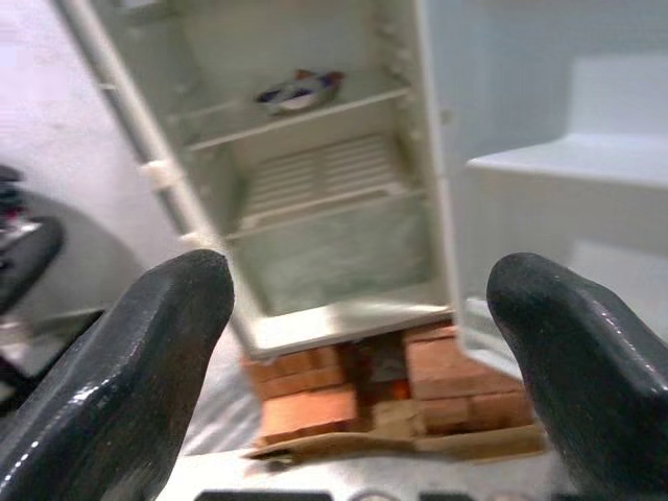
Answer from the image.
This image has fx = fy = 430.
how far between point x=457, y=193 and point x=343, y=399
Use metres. 0.579 m
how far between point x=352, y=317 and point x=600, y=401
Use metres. 0.813 m
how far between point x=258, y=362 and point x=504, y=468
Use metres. 0.532 m
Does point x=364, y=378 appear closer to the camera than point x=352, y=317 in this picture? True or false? False
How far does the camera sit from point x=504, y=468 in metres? 0.811 m
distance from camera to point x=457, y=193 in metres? 0.522 m
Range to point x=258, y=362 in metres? 0.886 m
